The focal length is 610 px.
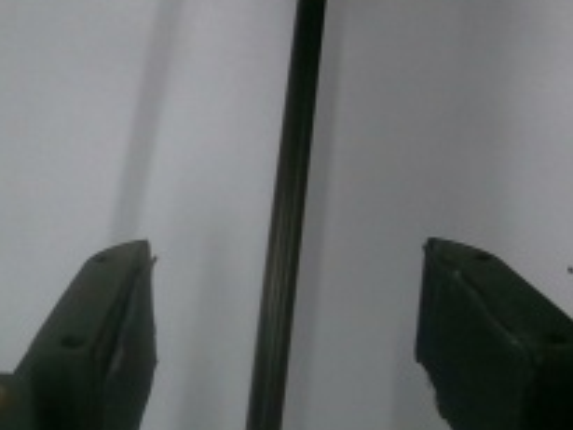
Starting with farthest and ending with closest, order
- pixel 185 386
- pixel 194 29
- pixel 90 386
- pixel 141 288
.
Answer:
1. pixel 194 29
2. pixel 185 386
3. pixel 141 288
4. pixel 90 386

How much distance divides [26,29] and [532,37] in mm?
153

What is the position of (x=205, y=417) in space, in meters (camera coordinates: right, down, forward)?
(-0.021, 0.052, 0.151)

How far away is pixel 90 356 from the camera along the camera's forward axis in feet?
0.222

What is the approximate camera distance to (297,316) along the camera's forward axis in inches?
6.38

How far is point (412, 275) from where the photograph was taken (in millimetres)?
171

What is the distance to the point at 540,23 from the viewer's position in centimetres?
20.2

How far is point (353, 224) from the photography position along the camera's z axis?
17.2 cm

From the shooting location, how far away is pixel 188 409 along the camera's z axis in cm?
15.0

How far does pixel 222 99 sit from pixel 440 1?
0.077 metres

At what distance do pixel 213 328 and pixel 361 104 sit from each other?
3.09 inches

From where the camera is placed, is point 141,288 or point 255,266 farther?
point 255,266

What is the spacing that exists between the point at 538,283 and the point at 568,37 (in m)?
0.081

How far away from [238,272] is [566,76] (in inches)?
4.71

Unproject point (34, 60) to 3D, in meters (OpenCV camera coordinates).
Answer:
(-0.071, -0.044, 0.167)

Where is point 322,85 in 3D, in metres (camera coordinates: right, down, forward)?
(0.010, -0.038, 0.182)

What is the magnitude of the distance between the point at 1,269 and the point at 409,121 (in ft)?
0.399

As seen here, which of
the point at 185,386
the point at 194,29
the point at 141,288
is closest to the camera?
the point at 141,288

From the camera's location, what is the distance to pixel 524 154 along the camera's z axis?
0.188m

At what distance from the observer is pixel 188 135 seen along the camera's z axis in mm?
170

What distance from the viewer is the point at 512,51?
197 mm

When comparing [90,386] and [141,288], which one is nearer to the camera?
[90,386]
